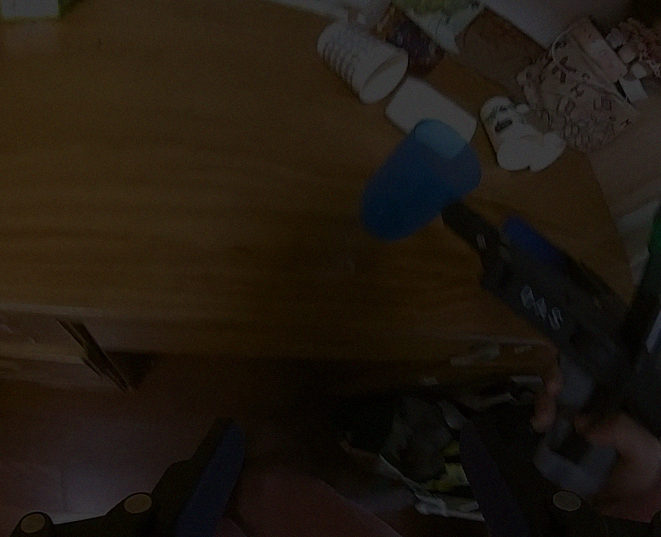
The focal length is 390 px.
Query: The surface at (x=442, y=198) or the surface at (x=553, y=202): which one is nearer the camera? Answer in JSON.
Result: {"result": "surface at (x=442, y=198)"}
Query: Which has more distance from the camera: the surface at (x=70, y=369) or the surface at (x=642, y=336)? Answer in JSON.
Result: {"result": "surface at (x=70, y=369)"}
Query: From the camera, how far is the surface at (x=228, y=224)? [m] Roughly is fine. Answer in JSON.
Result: {"result_m": 0.28}
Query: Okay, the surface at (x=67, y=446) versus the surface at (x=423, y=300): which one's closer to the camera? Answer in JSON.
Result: {"result": "surface at (x=423, y=300)"}
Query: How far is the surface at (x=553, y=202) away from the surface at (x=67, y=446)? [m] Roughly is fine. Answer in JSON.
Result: {"result_m": 1.09}
